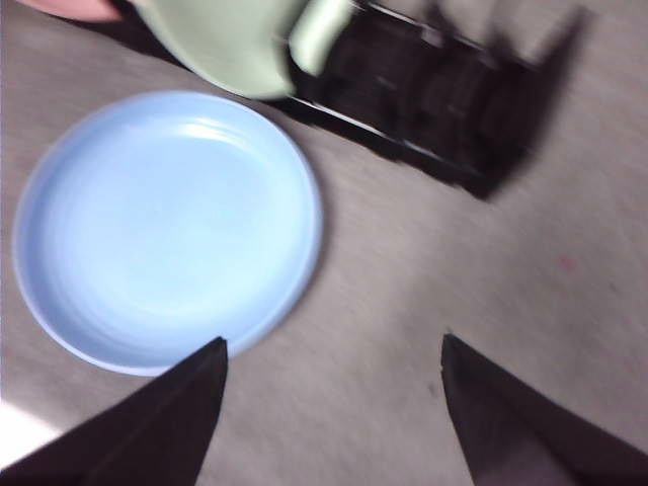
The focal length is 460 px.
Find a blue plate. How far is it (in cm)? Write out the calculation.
Pixel: (163, 228)
Opposite edges: (15, 267), (319, 194)
Size in the image = sqrt((319 - 15)^2 + (267 - 194)^2) = 313 px
True size ≈ 20.7 cm
Depth = focal length * true size / size in the image = 460 * 20.7 / 313 = 30.4 cm
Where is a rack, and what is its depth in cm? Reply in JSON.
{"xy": [435, 96], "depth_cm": 35.2}
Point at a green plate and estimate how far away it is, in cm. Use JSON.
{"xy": [234, 34], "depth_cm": 32.1}
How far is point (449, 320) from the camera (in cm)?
31.8
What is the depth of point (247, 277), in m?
0.319
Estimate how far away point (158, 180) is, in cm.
34.3
